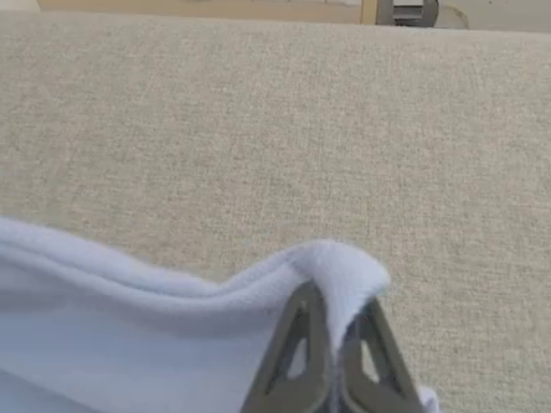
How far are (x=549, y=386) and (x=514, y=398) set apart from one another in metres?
0.012

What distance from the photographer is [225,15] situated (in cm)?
88.0

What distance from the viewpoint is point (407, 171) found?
241 mm

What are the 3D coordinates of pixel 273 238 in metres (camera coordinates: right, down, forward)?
(0.000, 0.012, 0.219)

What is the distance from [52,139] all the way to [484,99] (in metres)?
0.187

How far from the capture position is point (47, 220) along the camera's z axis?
0.228 m

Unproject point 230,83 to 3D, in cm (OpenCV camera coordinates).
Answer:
(-2.0, -5.6, 28.7)

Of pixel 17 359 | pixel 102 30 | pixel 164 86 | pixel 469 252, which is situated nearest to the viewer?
pixel 17 359

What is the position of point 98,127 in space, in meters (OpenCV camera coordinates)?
(-0.074, -0.033, 0.264)

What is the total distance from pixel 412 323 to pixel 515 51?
176 millimetres

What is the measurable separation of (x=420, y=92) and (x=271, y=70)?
70mm

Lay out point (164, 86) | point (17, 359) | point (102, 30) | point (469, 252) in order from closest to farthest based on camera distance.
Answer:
point (17, 359), point (469, 252), point (164, 86), point (102, 30)

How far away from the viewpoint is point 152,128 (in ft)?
0.865

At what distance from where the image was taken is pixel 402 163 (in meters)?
0.244

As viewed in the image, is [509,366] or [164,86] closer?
[509,366]

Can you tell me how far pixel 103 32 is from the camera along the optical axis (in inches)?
12.62

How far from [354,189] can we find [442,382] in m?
0.083

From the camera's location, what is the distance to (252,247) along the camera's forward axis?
0.216m

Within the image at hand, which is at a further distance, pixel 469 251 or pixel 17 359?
pixel 469 251

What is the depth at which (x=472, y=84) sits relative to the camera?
0.281 metres

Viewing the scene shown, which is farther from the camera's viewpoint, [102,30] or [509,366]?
[102,30]

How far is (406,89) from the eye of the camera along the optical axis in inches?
10.96

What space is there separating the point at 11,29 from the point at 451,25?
733 millimetres
